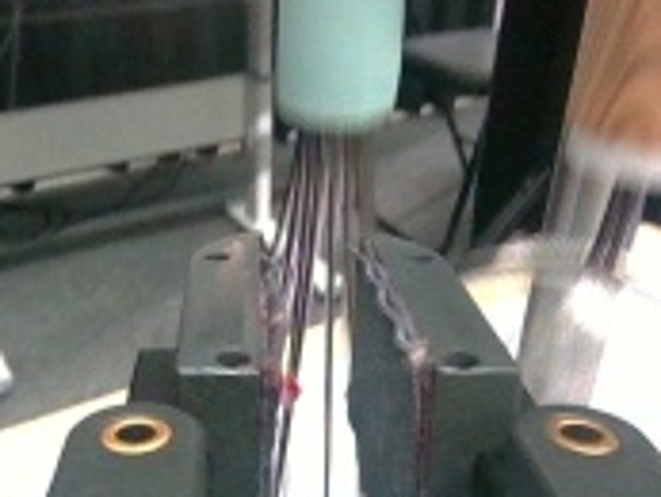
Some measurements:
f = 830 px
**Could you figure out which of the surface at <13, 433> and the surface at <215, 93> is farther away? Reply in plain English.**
Of the surface at <13, 433> and the surface at <215, 93>, the one sitting further away is the surface at <215, 93>.

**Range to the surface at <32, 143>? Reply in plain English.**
The distance from the camera to the surface at <32, 143> is 1.62 m.

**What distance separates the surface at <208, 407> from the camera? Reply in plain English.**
The z-distance from the camera to the surface at <208, 407> is 0.08 m.

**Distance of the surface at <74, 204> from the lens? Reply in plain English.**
The photo places the surface at <74, 204> at a depth of 2.15 m.

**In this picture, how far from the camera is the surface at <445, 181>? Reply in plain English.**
The distance between the lens and the surface at <445, 181> is 2.42 m.

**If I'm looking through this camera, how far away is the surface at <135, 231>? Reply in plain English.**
The surface at <135, 231> is at a depth of 2.03 m.

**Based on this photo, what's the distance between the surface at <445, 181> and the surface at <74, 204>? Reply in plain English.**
The surface at <445, 181> and the surface at <74, 204> sit about 1.04 m from each other.

